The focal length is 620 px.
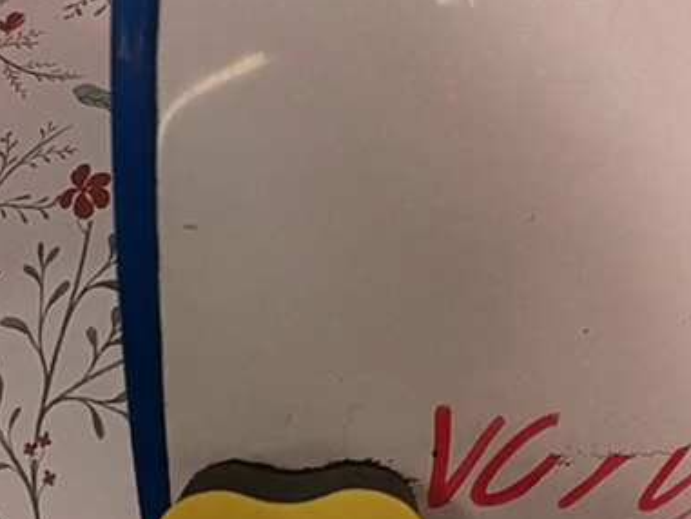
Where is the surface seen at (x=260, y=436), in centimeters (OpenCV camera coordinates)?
(-1.3, 2.8, 9.5)

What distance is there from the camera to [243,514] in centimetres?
7.8

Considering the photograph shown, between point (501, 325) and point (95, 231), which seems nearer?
point (501, 325)

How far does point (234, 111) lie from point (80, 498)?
127mm

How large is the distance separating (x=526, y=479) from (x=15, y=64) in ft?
0.734

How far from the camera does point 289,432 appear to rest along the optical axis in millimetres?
94

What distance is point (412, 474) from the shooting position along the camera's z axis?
0.098 metres

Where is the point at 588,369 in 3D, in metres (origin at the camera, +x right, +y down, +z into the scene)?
(0.038, 0.017, 0.090)

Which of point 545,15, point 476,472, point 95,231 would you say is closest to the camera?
point 545,15

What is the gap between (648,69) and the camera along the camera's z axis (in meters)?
0.073

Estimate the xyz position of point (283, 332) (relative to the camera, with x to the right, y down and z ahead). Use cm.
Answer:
(-0.9, 1.0, 8.8)

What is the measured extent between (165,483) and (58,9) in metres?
0.206

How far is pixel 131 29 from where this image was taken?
7.0cm

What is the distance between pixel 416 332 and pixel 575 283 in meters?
0.024

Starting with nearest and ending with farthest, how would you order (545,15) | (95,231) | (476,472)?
(545,15), (476,472), (95,231)

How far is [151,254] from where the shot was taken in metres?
0.083

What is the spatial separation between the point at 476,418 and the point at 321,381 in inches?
0.99

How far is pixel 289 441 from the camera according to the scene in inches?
3.74

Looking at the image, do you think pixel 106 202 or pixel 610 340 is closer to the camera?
pixel 610 340

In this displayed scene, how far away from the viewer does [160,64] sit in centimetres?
7.2

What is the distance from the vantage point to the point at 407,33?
2.84 inches

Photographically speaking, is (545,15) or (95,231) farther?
(95,231)

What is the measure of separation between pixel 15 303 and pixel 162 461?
0.103 meters
